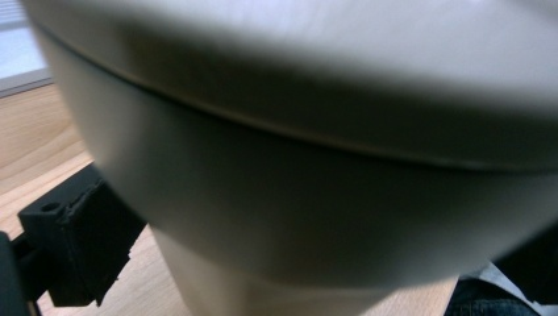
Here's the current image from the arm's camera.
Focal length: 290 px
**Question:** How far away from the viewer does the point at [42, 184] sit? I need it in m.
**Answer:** About 0.168 m.

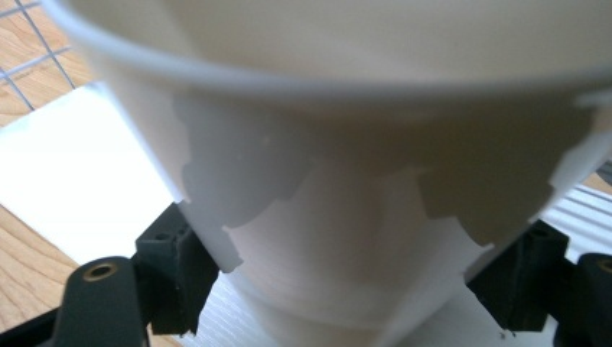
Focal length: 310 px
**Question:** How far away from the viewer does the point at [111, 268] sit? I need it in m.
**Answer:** About 0.064 m.

